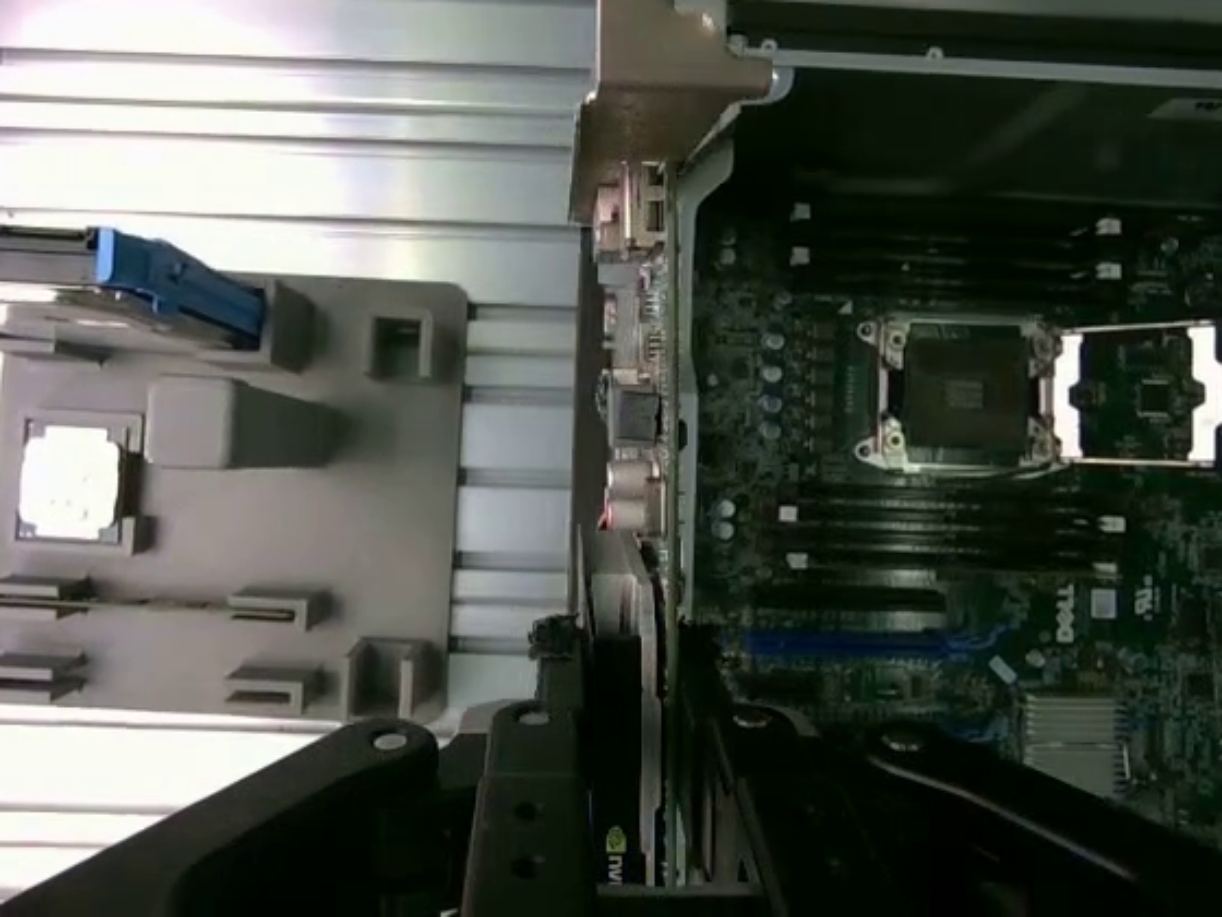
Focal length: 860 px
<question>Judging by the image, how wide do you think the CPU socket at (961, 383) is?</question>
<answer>8.0 centimeters</answer>
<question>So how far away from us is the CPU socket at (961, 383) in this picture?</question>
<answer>40.1 centimeters</answer>
